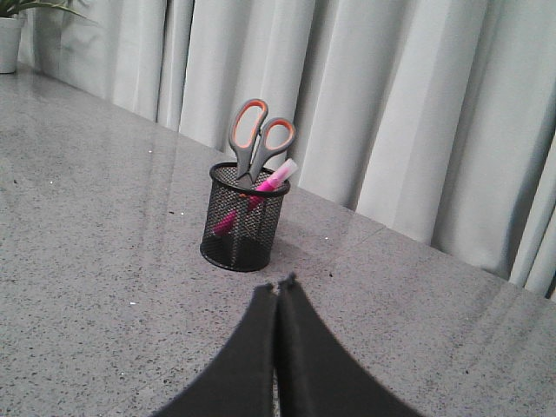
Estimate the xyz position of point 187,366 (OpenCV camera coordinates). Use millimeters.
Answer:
(-66, 126, 323)

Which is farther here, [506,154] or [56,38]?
[56,38]

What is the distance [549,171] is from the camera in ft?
1.74

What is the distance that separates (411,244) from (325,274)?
0.20 meters

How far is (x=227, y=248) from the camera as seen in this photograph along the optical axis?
1.484ft

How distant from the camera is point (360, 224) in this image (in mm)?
654

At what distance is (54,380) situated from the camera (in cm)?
28.5

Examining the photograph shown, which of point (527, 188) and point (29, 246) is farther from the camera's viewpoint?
point (527, 188)

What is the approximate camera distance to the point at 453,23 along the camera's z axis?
0.55 meters

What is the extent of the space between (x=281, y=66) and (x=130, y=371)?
0.50 metres

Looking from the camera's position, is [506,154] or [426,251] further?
[426,251]

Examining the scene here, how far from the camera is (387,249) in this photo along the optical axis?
59.6 centimetres

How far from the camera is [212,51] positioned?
0.76m

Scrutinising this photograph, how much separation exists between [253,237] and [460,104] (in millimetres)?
338

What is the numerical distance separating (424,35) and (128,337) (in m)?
0.50

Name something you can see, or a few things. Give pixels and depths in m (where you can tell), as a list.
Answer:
- scissors (257, 137): 0.498 m
- pen (271, 180): 0.447 m
- green plant (11, 34)
- bin (245, 219): 0.439 m

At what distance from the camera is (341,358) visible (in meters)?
0.08

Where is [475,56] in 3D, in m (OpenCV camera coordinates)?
(0.258, -0.184, 0.557)
